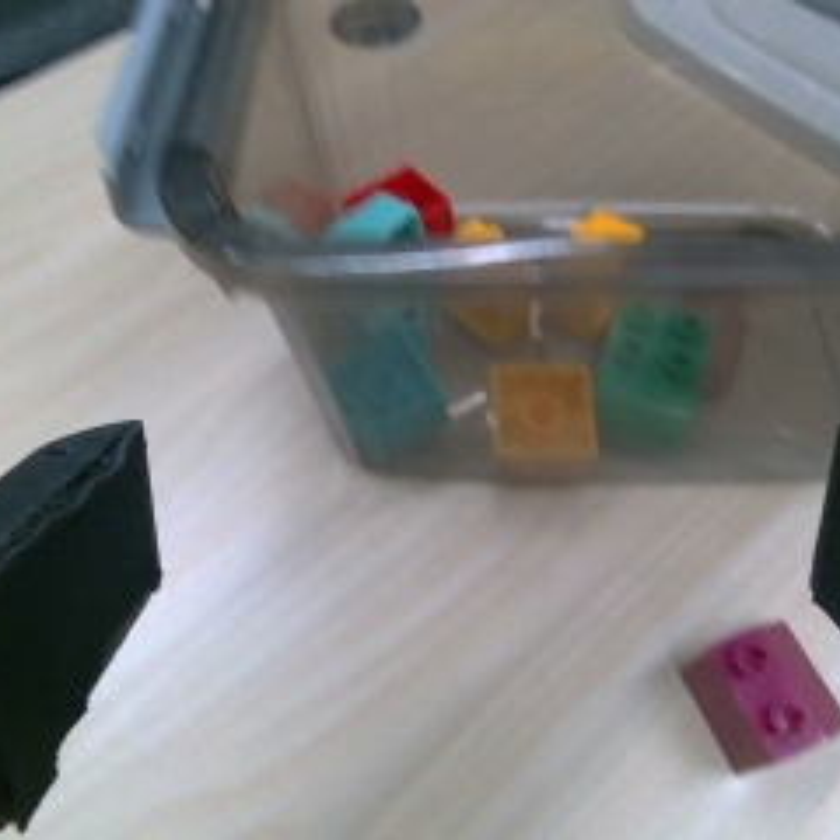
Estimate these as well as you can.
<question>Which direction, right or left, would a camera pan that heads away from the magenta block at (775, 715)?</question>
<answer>Left.</answer>
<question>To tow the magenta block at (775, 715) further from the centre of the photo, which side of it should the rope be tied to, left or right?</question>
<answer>Right.</answer>
